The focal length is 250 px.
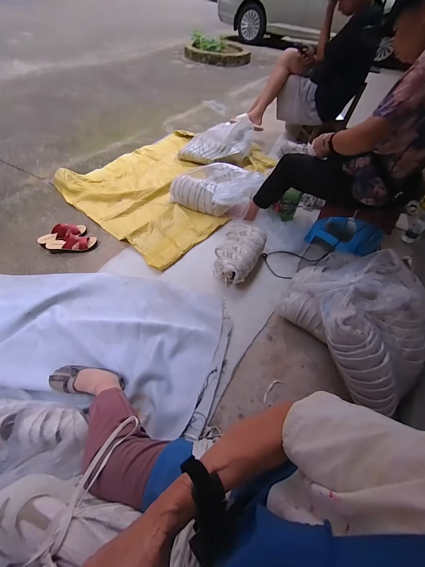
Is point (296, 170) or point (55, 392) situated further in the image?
point (296, 170)

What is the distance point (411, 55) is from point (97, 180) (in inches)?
64.89

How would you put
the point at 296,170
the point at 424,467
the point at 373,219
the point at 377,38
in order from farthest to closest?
the point at 377,38, the point at 296,170, the point at 373,219, the point at 424,467

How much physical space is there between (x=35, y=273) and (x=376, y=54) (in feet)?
8.595

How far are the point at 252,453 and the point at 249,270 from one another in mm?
880

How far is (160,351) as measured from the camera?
91.5 centimetres

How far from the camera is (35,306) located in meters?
1.018

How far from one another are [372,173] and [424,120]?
0.202m

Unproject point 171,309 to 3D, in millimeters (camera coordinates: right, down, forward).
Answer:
(-178, 114, 1074)

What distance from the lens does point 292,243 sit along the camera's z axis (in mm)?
1356

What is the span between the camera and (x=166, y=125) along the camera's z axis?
2374mm

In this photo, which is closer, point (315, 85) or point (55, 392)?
point (55, 392)

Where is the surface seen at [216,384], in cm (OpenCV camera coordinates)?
(1.5, 36.3, 88.1)

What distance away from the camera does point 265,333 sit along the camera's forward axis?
105.2 centimetres

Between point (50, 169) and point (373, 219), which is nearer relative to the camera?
point (373, 219)

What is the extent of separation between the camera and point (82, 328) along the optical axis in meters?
0.913

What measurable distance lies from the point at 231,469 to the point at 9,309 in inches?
43.43

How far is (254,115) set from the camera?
2.114 meters

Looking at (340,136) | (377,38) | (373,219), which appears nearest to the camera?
(340,136)

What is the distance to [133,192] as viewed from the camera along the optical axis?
5.052 ft

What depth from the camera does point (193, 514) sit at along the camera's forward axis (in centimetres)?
27.3

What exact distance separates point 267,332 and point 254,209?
0.755m

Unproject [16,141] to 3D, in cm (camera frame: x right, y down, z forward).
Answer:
(-157.2, -114.4, 197.8)
